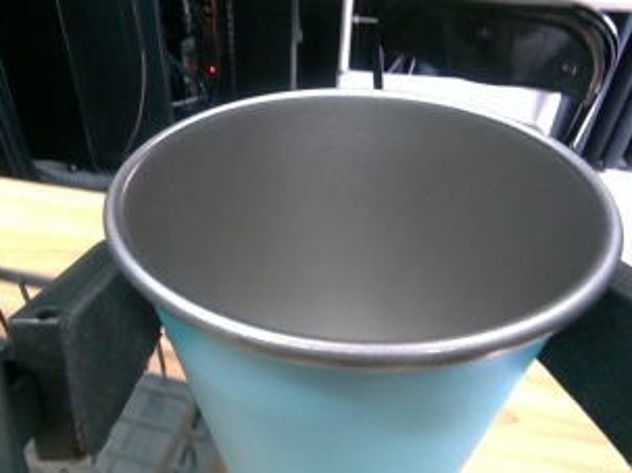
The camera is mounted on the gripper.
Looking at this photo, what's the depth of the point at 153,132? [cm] 149.1
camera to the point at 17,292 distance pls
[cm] 37.6
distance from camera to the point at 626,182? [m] 1.908
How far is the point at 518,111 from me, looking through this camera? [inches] 65.8
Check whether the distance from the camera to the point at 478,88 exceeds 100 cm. Yes
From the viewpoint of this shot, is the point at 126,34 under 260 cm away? Yes
